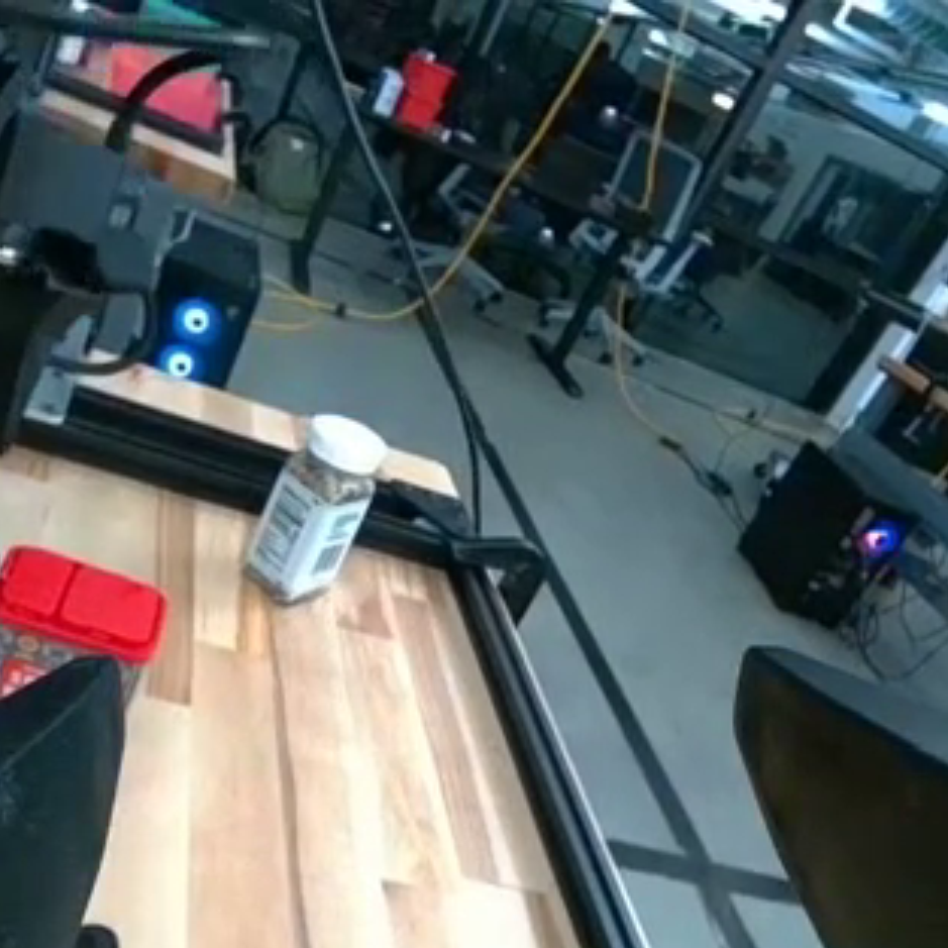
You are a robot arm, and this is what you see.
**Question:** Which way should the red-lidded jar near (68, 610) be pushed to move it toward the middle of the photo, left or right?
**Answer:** Right.

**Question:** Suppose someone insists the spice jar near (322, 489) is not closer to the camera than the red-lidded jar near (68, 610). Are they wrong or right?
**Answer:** Right.

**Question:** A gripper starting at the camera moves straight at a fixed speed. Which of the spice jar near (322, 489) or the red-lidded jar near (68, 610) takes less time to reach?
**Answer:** The red-lidded jar.

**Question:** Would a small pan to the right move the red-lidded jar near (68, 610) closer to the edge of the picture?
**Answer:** Yes.

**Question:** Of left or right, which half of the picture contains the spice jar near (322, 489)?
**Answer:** Left.

